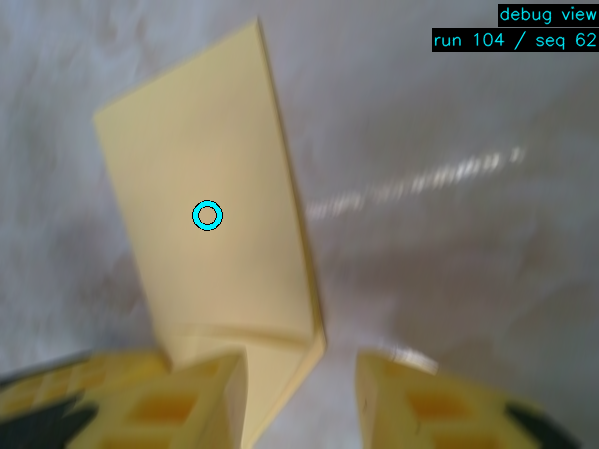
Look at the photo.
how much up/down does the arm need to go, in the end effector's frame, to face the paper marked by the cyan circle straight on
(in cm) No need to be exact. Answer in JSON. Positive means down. {"down_cm": -2}
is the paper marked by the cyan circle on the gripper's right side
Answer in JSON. {"answer": false}
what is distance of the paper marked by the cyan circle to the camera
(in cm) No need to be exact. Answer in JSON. {"answer_cm": 13}
